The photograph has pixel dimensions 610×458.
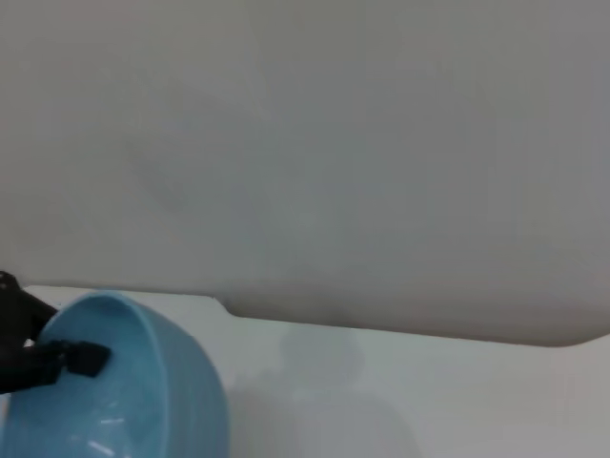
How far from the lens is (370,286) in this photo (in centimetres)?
50.8

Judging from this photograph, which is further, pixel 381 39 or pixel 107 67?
pixel 107 67

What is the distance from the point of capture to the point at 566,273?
407mm

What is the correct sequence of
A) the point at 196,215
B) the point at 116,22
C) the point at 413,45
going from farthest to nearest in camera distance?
1. the point at 196,215
2. the point at 116,22
3. the point at 413,45

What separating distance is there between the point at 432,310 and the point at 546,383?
0.123m

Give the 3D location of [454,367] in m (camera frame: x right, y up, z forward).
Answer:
(0.105, -0.101, 0.428)

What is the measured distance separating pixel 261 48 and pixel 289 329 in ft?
0.876

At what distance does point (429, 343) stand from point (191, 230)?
0.253 m

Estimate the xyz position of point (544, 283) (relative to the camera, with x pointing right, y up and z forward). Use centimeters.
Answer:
(16.9, -3.9, 42.3)

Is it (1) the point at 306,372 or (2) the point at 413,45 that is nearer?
(2) the point at 413,45

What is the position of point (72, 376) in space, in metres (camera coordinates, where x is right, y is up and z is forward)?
(-0.173, -0.106, 0.424)

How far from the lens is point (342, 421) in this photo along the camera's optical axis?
1.418 ft

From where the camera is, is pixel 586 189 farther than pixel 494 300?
No

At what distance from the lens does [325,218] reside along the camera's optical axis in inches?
18.50

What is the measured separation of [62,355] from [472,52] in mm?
331

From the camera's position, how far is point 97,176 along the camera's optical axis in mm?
565

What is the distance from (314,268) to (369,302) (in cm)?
5.9

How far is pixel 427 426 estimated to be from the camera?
0.400 metres

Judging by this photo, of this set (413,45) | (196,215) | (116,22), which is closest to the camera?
(413,45)

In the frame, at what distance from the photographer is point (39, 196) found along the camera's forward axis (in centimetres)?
63.4

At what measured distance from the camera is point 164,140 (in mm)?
487

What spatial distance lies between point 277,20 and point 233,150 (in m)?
0.137

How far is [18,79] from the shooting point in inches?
20.19
